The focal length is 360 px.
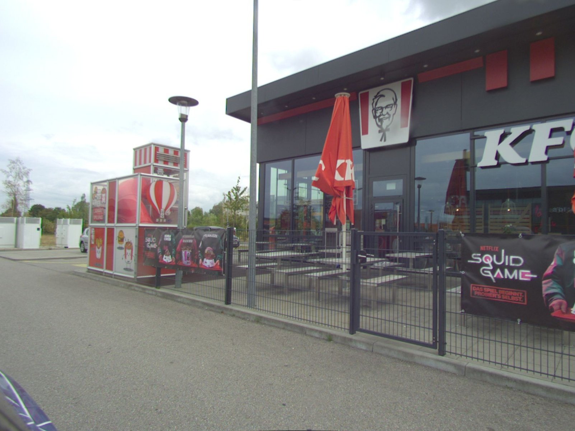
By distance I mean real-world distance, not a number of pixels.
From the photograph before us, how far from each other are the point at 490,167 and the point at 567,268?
755 centimetres

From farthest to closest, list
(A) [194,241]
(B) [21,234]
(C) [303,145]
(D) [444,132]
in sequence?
1. (B) [21,234]
2. (C) [303,145]
3. (D) [444,132]
4. (A) [194,241]

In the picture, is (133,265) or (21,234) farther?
(21,234)

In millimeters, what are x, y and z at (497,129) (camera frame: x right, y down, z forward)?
(5528, -2191, 9253)

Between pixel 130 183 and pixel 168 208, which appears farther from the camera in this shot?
pixel 130 183

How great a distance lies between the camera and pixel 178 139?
303 inches

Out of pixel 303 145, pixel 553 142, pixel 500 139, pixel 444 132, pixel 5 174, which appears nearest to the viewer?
pixel 553 142

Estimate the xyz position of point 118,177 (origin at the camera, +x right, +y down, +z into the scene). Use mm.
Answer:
(-4380, -946, 9449)

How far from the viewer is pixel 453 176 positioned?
544 inches

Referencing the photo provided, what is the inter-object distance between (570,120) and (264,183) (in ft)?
34.7

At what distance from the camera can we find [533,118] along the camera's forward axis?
885 centimetres

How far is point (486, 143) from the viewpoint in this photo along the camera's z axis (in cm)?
932

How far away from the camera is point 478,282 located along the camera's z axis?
353 inches

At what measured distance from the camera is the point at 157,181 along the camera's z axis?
1090cm

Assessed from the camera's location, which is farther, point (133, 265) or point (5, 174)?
point (5, 174)

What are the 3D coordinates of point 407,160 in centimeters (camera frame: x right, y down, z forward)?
(375, -168, 1108)

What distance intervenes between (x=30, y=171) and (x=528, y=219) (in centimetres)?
5067

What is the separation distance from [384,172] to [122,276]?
26.9 ft

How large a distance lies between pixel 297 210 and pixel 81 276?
27.4 meters

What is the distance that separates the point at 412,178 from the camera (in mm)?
10973

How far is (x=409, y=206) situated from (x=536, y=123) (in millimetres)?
3834

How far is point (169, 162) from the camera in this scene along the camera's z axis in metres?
11.1

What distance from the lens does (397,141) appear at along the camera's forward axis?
1109cm
